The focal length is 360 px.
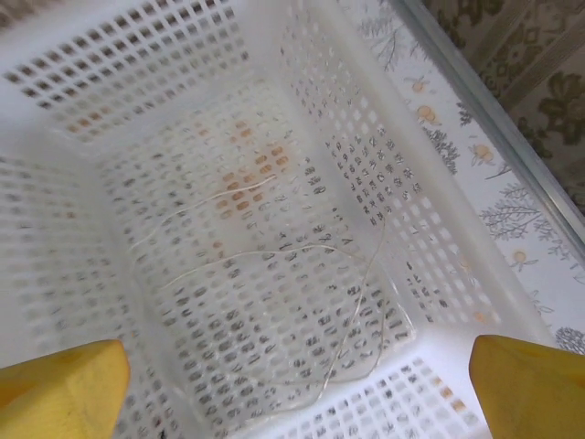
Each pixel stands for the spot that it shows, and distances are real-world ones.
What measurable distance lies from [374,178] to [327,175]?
0.059 m

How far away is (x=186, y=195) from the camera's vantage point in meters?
0.306

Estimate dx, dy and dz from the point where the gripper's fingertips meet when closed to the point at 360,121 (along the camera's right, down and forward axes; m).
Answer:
(0.042, -0.100, 0.141)

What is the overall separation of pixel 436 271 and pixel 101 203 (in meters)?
0.273

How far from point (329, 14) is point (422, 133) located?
0.094 m

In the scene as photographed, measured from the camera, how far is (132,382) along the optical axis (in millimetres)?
246

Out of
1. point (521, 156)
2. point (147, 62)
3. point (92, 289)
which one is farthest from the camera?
point (521, 156)

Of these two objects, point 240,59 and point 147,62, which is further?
point 240,59

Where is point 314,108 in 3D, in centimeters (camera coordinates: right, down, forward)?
(1.6, -8.9, 28.5)

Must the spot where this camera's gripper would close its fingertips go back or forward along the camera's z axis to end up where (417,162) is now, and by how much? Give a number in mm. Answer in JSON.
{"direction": "forward", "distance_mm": 109}

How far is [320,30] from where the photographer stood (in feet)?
0.749

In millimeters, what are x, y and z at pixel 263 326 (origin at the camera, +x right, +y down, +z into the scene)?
(-25, 86, 284)

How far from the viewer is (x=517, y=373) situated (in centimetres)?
7.6

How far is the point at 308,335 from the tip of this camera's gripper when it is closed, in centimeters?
19.6

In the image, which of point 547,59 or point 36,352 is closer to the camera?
point 36,352

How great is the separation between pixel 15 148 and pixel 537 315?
34.9cm

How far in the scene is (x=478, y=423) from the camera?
267 mm

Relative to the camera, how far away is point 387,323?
27.9 cm

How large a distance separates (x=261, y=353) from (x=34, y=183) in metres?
0.212

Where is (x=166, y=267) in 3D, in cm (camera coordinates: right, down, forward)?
(-10.7, 4.0, 29.6)

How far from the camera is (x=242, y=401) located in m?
0.275

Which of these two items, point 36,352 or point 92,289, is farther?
point 92,289

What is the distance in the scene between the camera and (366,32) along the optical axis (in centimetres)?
33.2

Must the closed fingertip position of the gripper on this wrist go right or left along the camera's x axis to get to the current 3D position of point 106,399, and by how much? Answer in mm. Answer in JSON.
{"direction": "left", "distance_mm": 46}

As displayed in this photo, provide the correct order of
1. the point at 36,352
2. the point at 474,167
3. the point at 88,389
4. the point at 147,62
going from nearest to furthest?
the point at 88,389
the point at 36,352
the point at 147,62
the point at 474,167

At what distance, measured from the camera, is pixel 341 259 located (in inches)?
11.43

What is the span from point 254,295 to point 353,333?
84 mm
